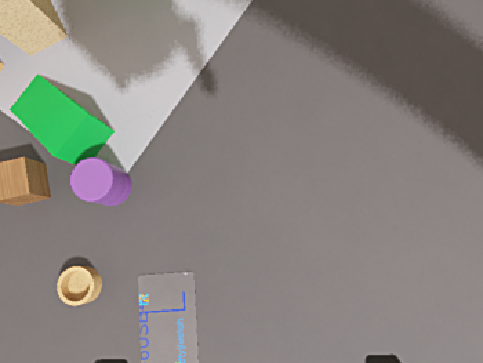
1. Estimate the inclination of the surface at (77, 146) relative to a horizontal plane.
90°
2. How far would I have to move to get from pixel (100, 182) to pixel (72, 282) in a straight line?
4 inches
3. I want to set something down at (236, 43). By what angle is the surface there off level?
0°
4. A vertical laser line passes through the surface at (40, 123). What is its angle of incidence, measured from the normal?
28°
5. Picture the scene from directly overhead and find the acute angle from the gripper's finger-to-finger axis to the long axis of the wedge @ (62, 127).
37°
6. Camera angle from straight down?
12°
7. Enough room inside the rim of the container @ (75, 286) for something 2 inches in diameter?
Nope
